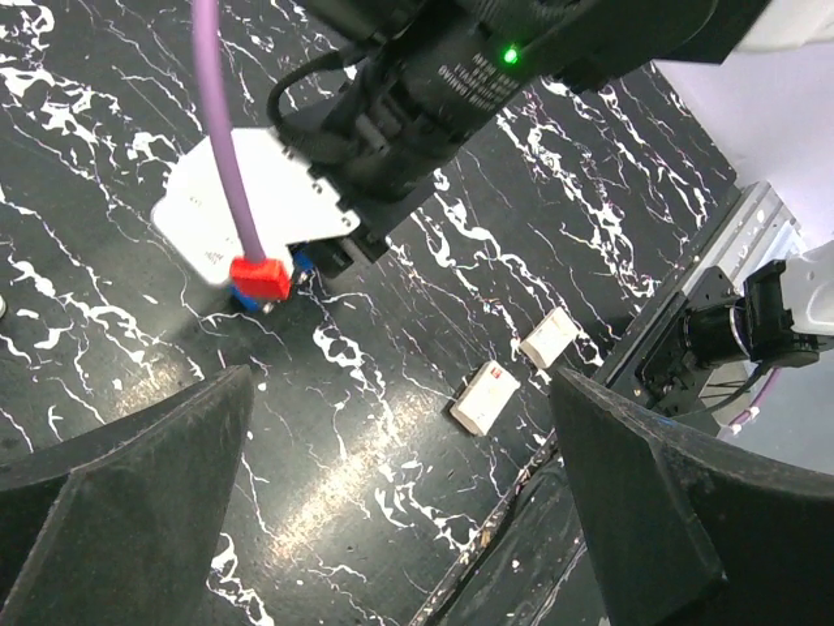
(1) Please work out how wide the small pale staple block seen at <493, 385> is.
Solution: Roughly 33 millimeters.
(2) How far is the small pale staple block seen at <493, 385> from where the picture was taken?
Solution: Its depth is about 414 millimeters.
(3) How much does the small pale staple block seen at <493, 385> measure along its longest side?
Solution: close to 58 millimeters
